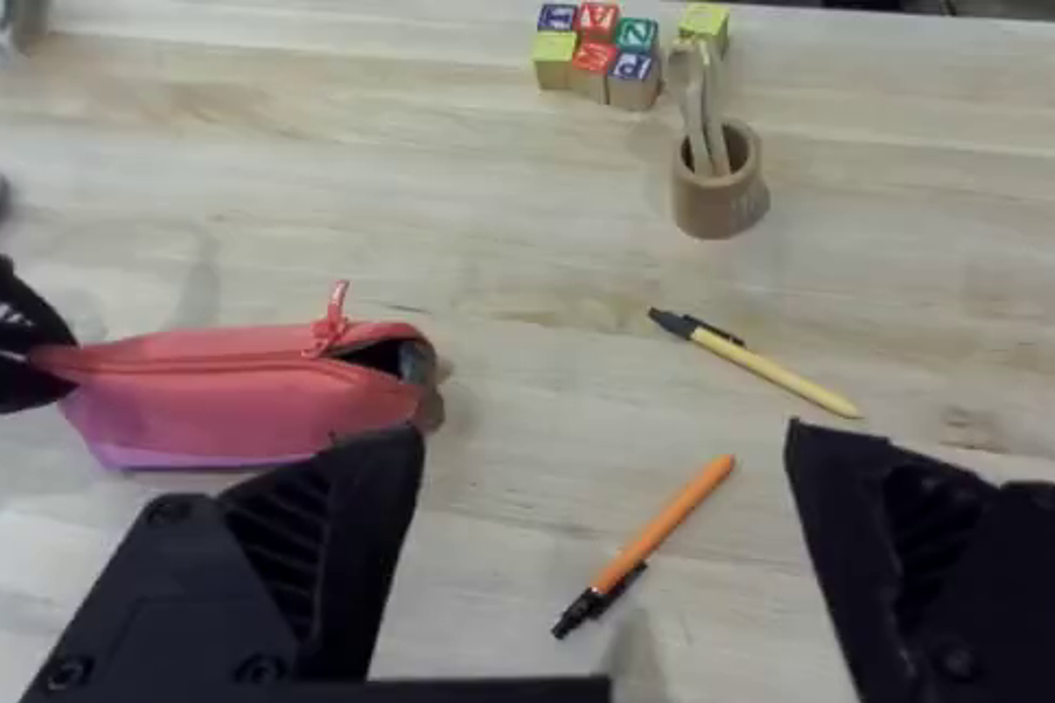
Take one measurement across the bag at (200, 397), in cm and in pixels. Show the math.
True span ≈ 22.0 cm
Endpoints: (74, 426), (430, 346)
Apparent span = √((430 - 74)² + (426 - 346)²) = 365 px
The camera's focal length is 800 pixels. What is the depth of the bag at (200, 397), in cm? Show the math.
Depth = focal length × true span / apparent span = 800 × 22.0 / 365 = 48.2 cm
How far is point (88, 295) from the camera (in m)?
0.58
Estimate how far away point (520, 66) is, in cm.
63.6
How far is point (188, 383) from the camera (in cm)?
44.8
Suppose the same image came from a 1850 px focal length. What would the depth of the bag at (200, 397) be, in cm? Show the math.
Depth = focal length × true span / apparent span = 1850 × 22.0 / 365 = 111.5 cm
